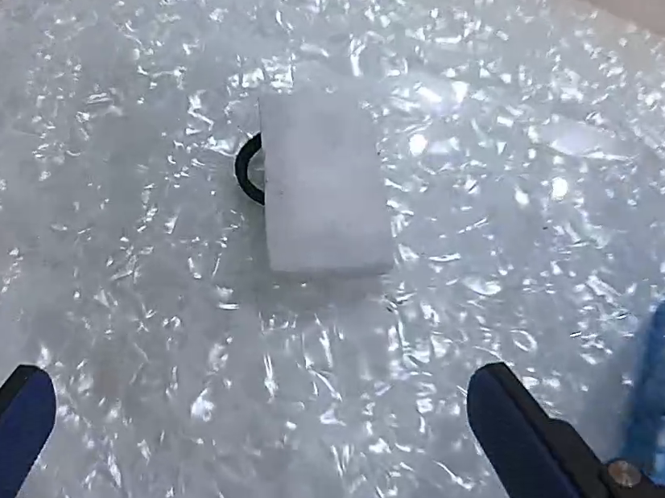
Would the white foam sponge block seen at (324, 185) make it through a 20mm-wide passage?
no

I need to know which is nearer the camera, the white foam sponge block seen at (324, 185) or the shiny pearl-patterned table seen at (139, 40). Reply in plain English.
In this photo, of the white foam sponge block seen at (324, 185) and the shiny pearl-patterned table seen at (139, 40), the one closer to the camera is the white foam sponge block.

